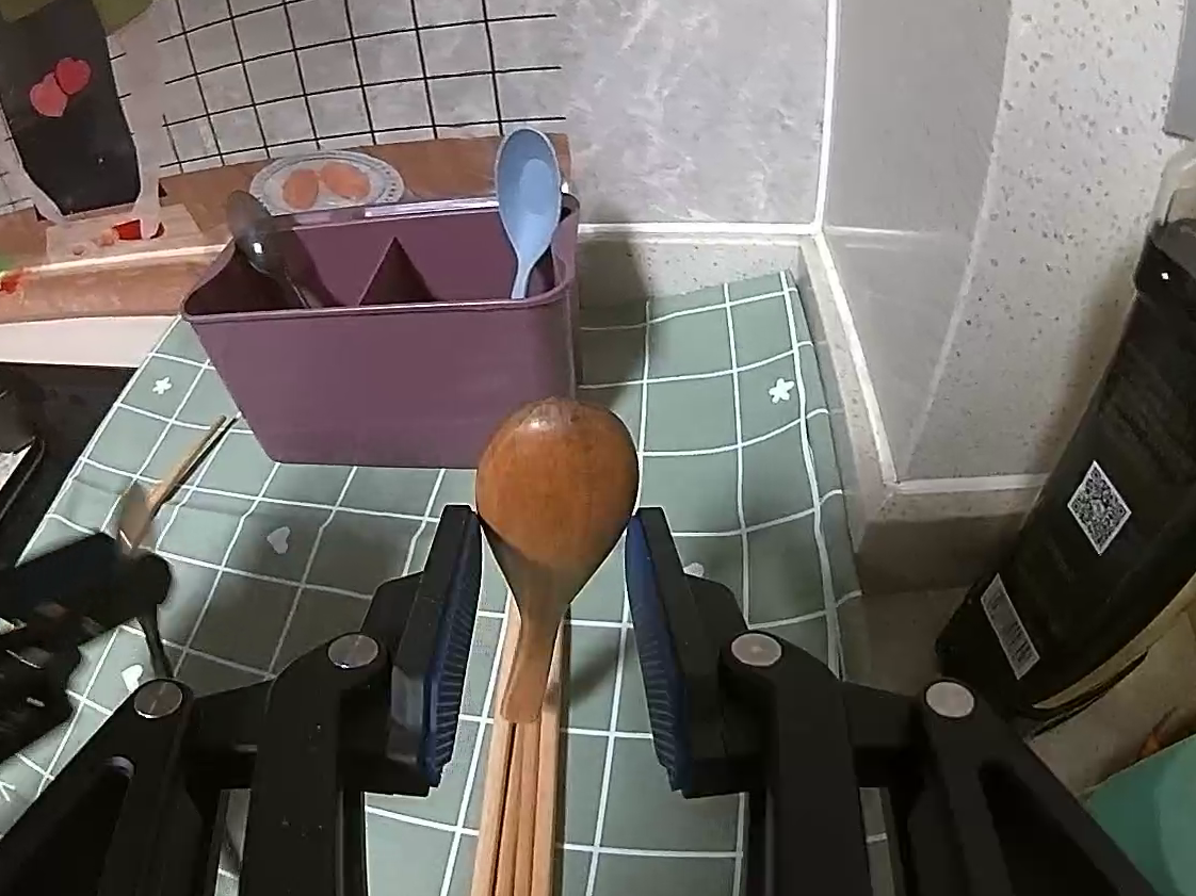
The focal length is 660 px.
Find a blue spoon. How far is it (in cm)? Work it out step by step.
Position in the image: (529, 178)
Endpoints: (526, 128), (531, 271)
Span in pixels = √((531 − 526)² + (271 − 128)²) = 143 px
Actual span ≈ 6.8 cm
Depth = focal length × actual span / span in pixels = 660 × 6.8 / 143 = 31.4 cm
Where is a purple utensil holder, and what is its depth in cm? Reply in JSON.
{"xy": [416, 365], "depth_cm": 28.4}
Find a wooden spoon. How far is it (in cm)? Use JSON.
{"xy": [558, 471], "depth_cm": 11.6}
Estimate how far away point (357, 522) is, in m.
0.306
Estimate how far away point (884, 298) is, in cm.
25.3
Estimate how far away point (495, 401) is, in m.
0.294
